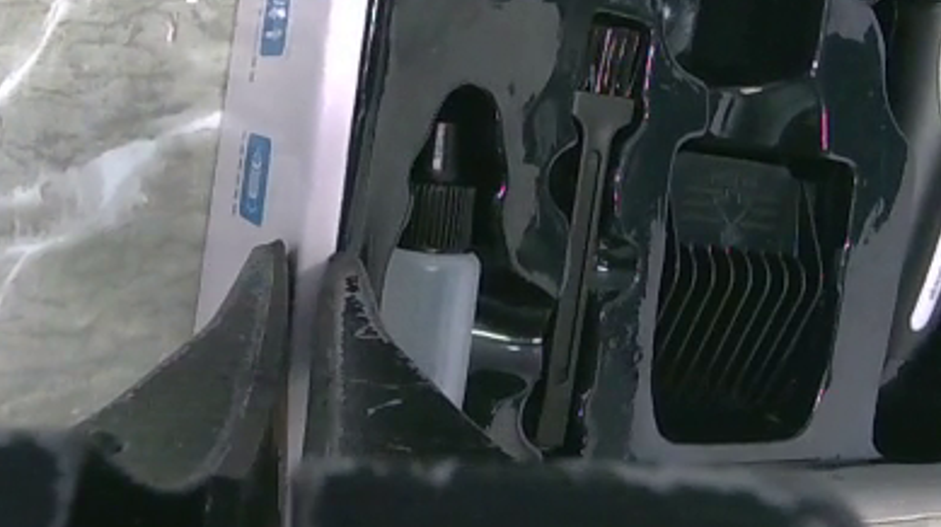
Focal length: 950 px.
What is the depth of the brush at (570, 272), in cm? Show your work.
Real size ~ 7.7 cm
Edge pixels: (534, 438), (624, 25)
Size in pixels = sqrt((624 - 534)**2 + (438 - 25)**2) = 423 px
Distance from the camera = focal length * real size / size in pixels = 950 * 7.7 / 423 = 17.3 cm
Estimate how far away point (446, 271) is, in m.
0.16
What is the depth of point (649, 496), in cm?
3.3
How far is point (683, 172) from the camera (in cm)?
19.1
